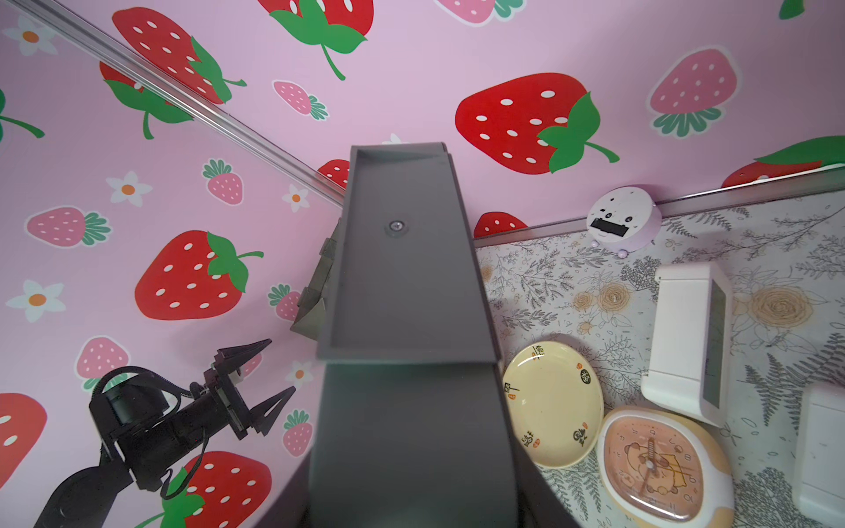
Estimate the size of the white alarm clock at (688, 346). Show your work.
True span: about 13.5 cm
Edges: (681, 413), (698, 262)
Span in pixels = sqrt((698 - 681)^2 + (413 - 262)^2) = 152 px
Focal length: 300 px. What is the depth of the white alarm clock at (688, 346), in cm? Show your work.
Depth = focal length * true span / span in pixels = 300 * 13.5 / 152 = 26.6 cm
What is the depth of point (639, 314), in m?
0.379
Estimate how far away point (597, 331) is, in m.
0.410
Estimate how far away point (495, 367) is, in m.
0.069
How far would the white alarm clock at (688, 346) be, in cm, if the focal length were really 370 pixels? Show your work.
Depth = focal length * true span / span in pixels = 370 * 13.5 / 152 = 32.9 cm
